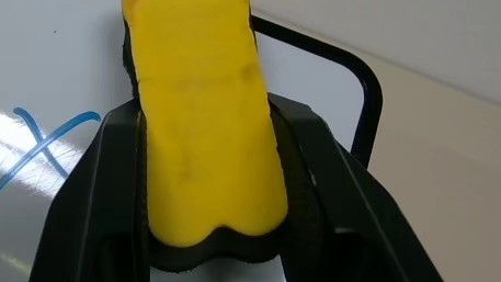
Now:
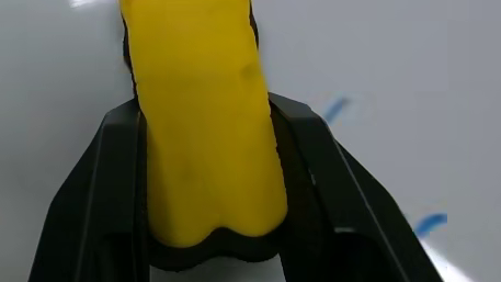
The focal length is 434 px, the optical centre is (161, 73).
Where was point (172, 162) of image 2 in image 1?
moved
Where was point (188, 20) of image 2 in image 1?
moved
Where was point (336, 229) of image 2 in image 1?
on the gripper
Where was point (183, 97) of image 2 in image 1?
moved
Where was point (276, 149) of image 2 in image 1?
on the gripper
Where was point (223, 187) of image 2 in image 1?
moved
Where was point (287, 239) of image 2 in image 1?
on the gripper
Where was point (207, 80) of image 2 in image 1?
moved
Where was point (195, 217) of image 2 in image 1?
moved
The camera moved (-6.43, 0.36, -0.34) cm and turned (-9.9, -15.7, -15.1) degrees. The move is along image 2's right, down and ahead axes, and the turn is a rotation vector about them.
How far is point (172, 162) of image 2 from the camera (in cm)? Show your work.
Same point in image 1: it moved, so can't triangulate
Depth ≈ 8.3 cm
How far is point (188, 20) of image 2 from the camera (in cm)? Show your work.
Same point in image 1: it moved, so can't triangulate
Depth ≈ 9.8 cm
